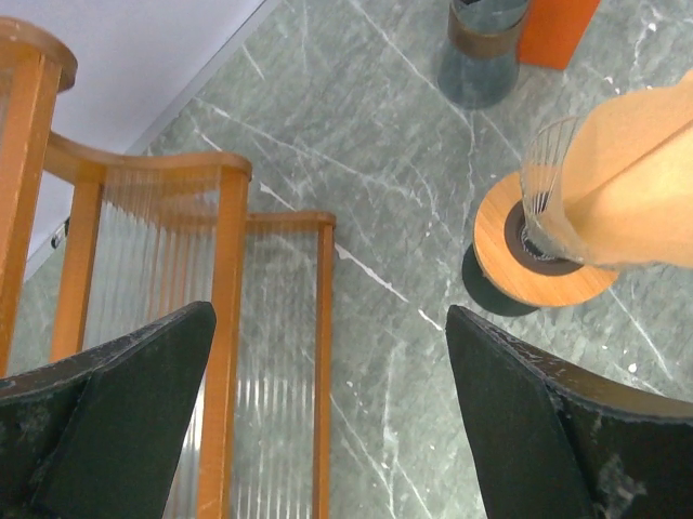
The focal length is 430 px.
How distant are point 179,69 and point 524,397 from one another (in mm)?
580

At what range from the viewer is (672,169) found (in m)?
0.227

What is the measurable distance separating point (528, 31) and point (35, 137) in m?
0.444

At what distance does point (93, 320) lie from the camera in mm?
321

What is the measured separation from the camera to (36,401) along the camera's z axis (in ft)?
0.226

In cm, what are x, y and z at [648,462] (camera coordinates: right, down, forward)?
(3.9, 2.6, 5.5)

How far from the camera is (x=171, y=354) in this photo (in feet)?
0.400

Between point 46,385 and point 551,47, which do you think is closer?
point 46,385

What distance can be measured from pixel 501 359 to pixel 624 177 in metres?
0.204

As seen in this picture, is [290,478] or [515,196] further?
[290,478]

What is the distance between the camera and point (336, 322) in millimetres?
442

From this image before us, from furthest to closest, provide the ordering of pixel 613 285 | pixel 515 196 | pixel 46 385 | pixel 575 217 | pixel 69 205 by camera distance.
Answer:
pixel 69 205 → pixel 613 285 → pixel 515 196 → pixel 575 217 → pixel 46 385

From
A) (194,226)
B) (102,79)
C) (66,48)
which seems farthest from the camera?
(102,79)

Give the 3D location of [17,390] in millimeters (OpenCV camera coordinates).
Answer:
(-58, 23, 74)

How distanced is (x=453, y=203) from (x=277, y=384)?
10.37 inches

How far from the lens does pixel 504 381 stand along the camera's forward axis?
0.101 m

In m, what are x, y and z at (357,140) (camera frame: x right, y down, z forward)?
(0.014, -0.140, 0.484)

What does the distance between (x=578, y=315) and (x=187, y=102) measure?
1.680ft

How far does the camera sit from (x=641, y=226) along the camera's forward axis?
231 millimetres

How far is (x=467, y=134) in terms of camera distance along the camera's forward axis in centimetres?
46.4

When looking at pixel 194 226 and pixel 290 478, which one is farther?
pixel 290 478

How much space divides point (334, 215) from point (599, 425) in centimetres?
38.7

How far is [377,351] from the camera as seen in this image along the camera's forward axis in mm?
429
